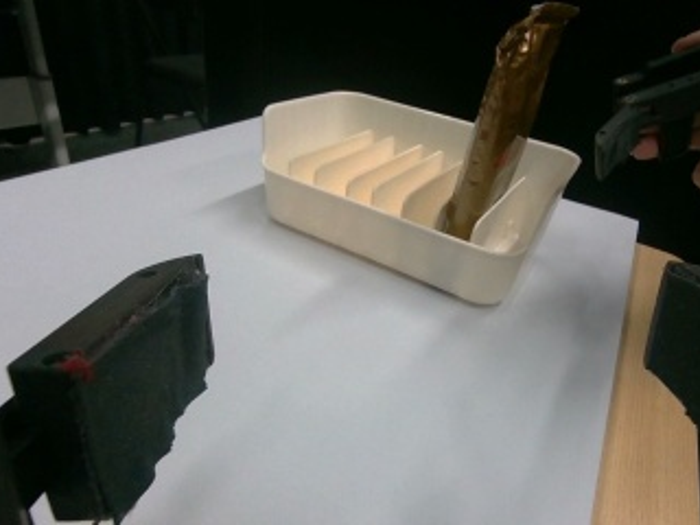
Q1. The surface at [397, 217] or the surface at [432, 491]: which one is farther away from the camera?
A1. the surface at [397, 217]

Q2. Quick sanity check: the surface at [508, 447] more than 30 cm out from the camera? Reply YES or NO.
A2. NO

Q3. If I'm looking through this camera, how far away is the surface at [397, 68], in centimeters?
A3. 104 cm

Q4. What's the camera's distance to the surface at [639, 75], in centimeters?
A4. 27 cm

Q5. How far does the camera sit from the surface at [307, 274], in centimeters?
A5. 35 cm

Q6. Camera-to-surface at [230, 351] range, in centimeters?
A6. 27 cm

